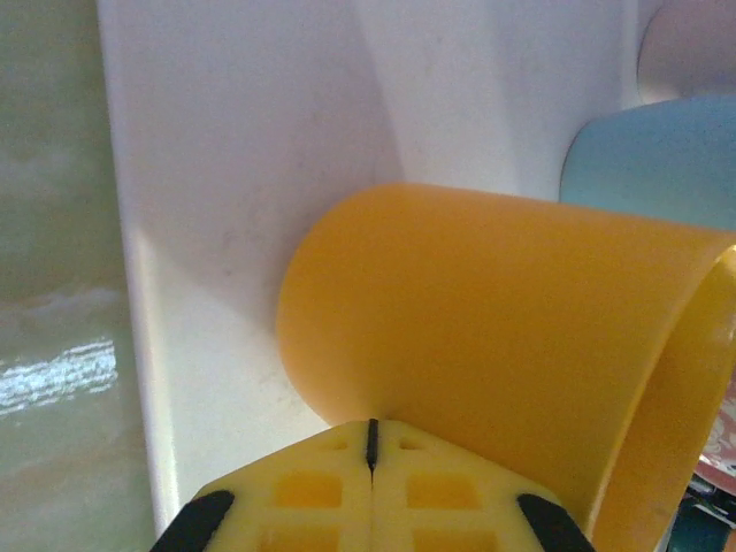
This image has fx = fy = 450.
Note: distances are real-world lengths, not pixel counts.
dist the spot at pixel 192,403 to the spot at pixel 59,531? -> Roughly 4.5 cm
For the spot at pixel 238,482 and the spot at pixel 110,459, which is farther from the camera? -> The spot at pixel 110,459
Please compare the spot at pixel 605,357 and the spot at pixel 59,531 and say which is nearer to the camera. -> The spot at pixel 605,357
is the spot at pixel 567,444 nearer to camera compared to the spot at pixel 192,403 -> Yes
depth from camera for the spot at pixel 424,173 -> Roughly 16.3 cm
What's the straight distance from the spot at pixel 424,173 over to the spot at pixel 567,444? -> Roughly 11.3 cm
